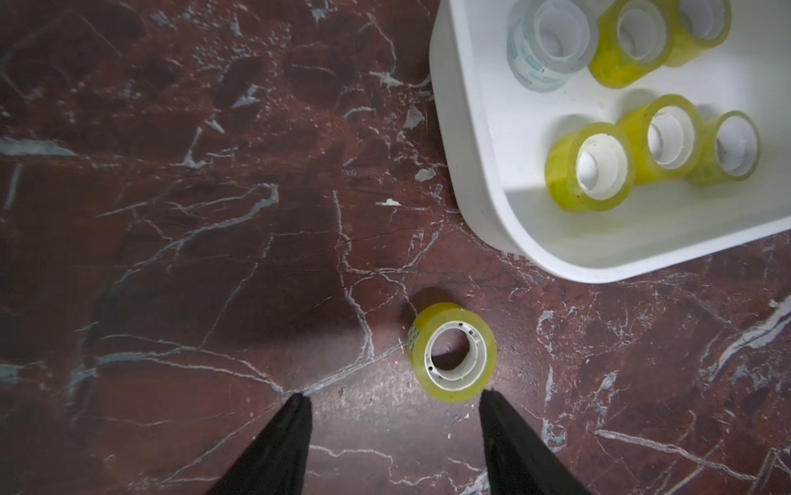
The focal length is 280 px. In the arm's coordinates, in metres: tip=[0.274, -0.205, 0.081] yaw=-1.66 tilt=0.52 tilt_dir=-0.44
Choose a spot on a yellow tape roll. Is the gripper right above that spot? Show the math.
Yellow tape roll: pixel (451, 385)
Where the gripper would land: (373, 341)
Gap right in the image: about 0.042 m
Gap up in the image: about -0.020 m
Image right, in the arm's axes = (cos(yaw), sin(yaw)) = (cos(-1.66), sin(-1.66)) = (-0.089, -0.996)
Image up, in the arm's axes = (-sin(yaw), cos(yaw)) = (0.996, -0.089)
Move = gap right * image right + gap up * image up = 0.042 * (-0.089, -0.996) + (-0.020) * (0.996, -0.089) = (-0.024, -0.040) m
Goal = tip + move = (0.274, -0.205) + (-0.024, -0.040) = (0.250, -0.245) m
Distance to move = sqrt((-0.024)^2 + (-0.040)^2) = 0.047 m
Lined up (within 0.02 m)? 0.047 >= 0.02, so no
